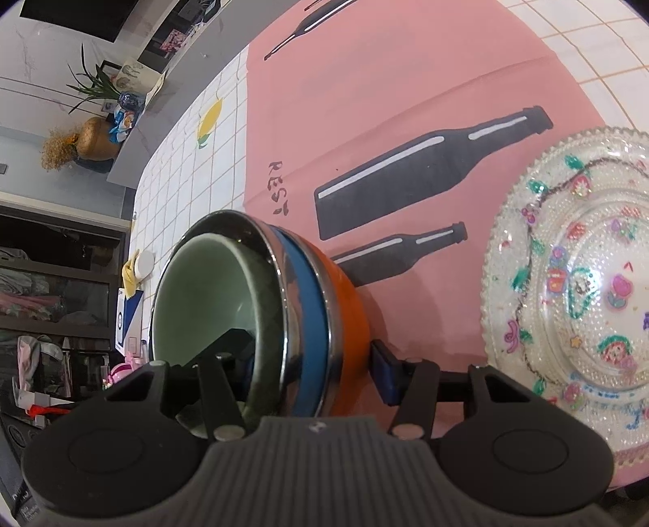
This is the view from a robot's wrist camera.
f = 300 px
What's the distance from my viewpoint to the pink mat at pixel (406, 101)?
approx. 17.5 centimetres
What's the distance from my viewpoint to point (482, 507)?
approx. 3.2 centimetres
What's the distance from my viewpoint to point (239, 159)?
approx. 29.2 centimetres
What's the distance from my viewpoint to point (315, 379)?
approx. 10.3 centimetres
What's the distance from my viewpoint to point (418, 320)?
approx. 15.5 centimetres
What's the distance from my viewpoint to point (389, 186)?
approx. 17.7 centimetres
